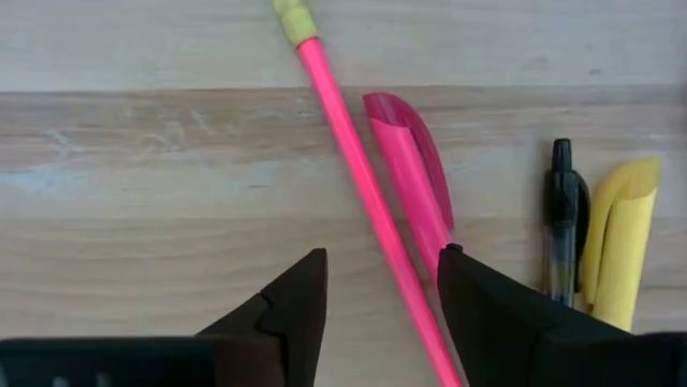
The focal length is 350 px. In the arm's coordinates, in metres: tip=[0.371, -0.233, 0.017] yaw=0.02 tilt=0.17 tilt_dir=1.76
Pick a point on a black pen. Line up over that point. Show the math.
Black pen: pixel (564, 232)
Going straight down, the gripper lands at: (375, 238)
Error right in the image ≈ 0.068 m
Error up in the image ≈ 0.003 m
Image right, in the arm's axes = (cos(yaw), sin(yaw)) = (cos(0.02), sin(0.02)) = (1.000, 0.020)
Image up, in the arm's axes = (-sin(yaw), cos(yaw)) = (-0.020, 1.000)
Move = error right * image right + error up * image up = 0.068 * (1.000, 0.020) + 0.003 * (-0.020, 1.000) = (0.068, 0.004) m
Goal = tip + move = (0.371, -0.233) + (0.068, 0.004) = (0.439, -0.229) m
Distance to move = sqrt(0.068^2 + 0.004^2) = 0.068 m
Lined up to begin with (within 0.02 m)? 0.068 >= 0.02, so no
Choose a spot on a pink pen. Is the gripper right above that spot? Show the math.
Pink pen: pixel (413, 171)
Going straight down, the gripper lands at: (375, 238)
Error right in the image ≈ 0.013 m
Error up in the image ≈ 0.025 m
Image right, in the arm's axes = (cos(yaw), sin(yaw)) = (cos(0.02), sin(0.02)) = (1.000, 0.020)
Image up, in the arm's axes = (-sin(yaw), cos(yaw)) = (-0.020, 1.000)
Move = error right * image right + error up * image up = 0.013 * (1.000, 0.020) + 0.025 * (-0.020, 1.000) = (0.012, 0.025) m
Goal = tip + move = (0.371, -0.233) + (0.012, 0.025) = (0.383, -0.208) m
Distance to move = sqrt(0.012^2 + 0.025^2) = 0.028 m
Lined up (within 0.02 m)? 0.028 >= 0.02, so no
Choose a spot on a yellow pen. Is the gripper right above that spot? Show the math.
Yellow pen: pixel (622, 247)
Going straight down, the gripper lands at: (375, 238)
Error right in the image ≈ 0.087 m
Error up in the image ≈ -0.002 m
Image right, in the arm's axes = (cos(yaw), sin(yaw)) = (cos(0.02), sin(0.02)) = (1.000, 0.020)
Image up, in the arm's axes = (-sin(yaw), cos(yaw)) = (-0.020, 1.000)
Move = error right * image right + error up * image up = 0.087 * (1.000, 0.020) + (-0.002) * (-0.020, 1.000) = (0.087, 0.000) m
Goal = tip + move = (0.371, -0.233) + (0.087, 0.000) = (0.458, -0.233) m
Distance to move = sqrt(0.087^2 + 0.000^2) = 0.087 m
Lined up (within 0.02 m)? 0.087 >= 0.02, so no
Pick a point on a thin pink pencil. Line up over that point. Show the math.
Thin pink pencil: pixel (360, 184)
Going straight down, the gripper lands at: (375, 238)
Error right in the image ≈ -0.006 m
Error up in the image ≈ 0.020 m
Image right, in the arm's axes = (cos(yaw), sin(yaw)) = (cos(0.02), sin(0.02)) = (1.000, 0.020)
Image up, in the arm's axes = (-sin(yaw), cos(yaw)) = (-0.020, 1.000)
Move = error right * image right + error up * image up = -0.006 * (1.000, 0.020) + 0.020 * (-0.020, 1.000) = (-0.006, 0.020) m
Goal = tip + move = (0.371, -0.233) + (-0.006, 0.020) = (0.365, -0.213) m
Distance to move = sqrt((-0.006)^2 + 0.020^2) = 0.021 m
Lined up to begin with (within 0.02 m)? 0.021 >= 0.02, so no
